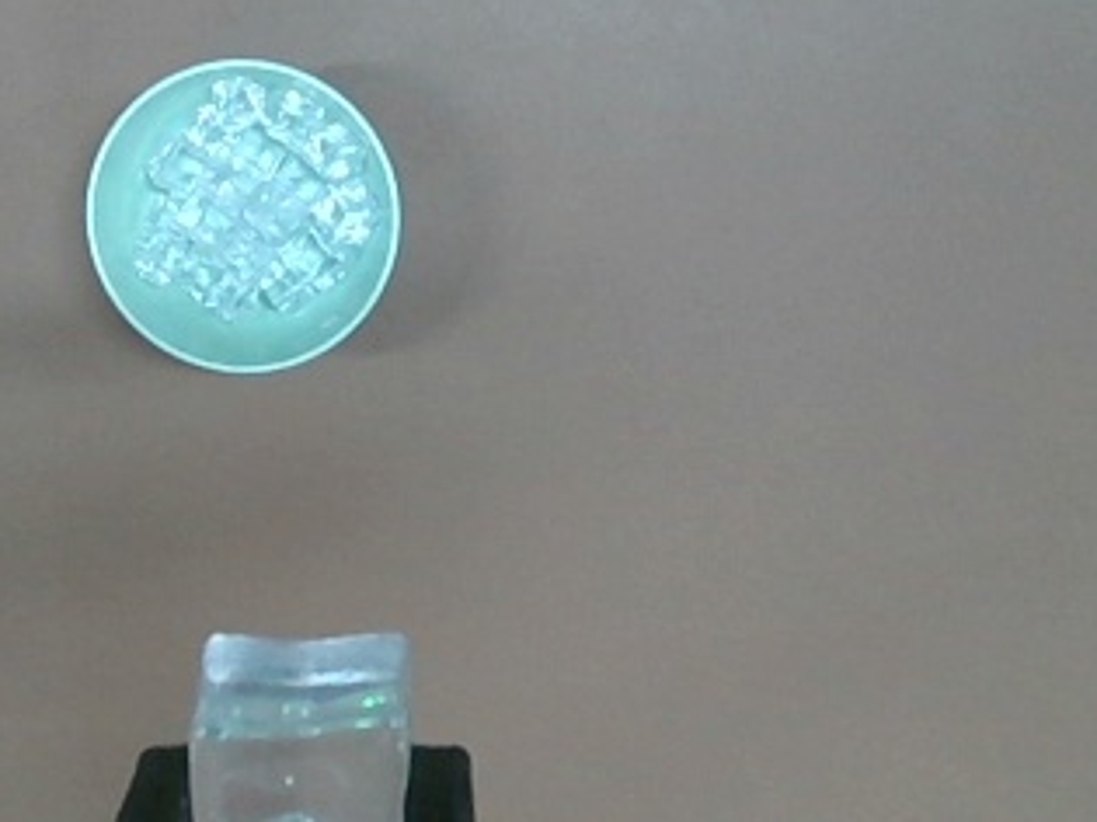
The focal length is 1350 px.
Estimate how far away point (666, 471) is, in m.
0.646
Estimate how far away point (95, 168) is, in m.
0.578
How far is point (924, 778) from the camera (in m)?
0.675
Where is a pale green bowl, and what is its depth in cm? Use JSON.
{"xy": [249, 343], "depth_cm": 60.4}
